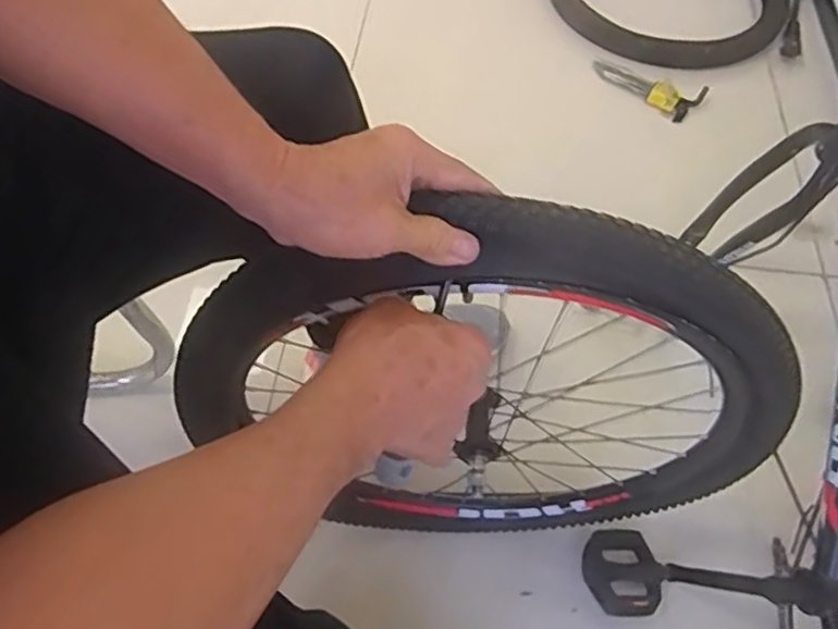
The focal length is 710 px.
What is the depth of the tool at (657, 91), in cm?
130.7
